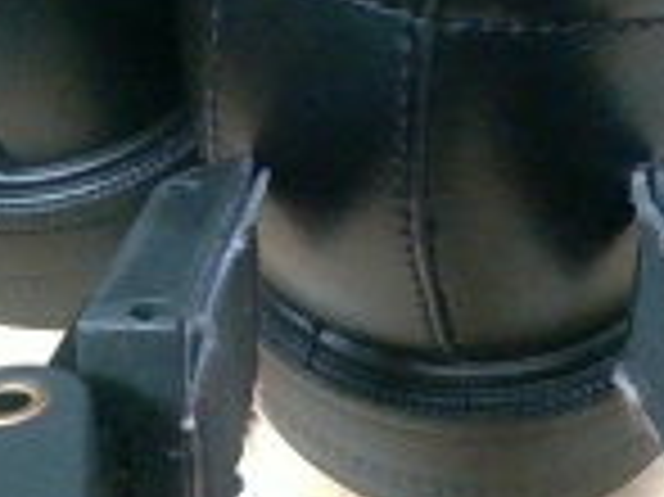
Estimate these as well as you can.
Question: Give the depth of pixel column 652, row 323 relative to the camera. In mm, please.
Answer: 93 mm

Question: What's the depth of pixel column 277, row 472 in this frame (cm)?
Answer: 17.3 cm

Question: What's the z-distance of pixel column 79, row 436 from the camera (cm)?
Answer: 6.5 cm

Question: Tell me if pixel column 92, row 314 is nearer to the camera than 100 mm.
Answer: Yes

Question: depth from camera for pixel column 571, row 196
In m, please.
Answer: 0.093 m

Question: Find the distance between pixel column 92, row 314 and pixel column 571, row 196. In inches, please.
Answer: 1.8 in

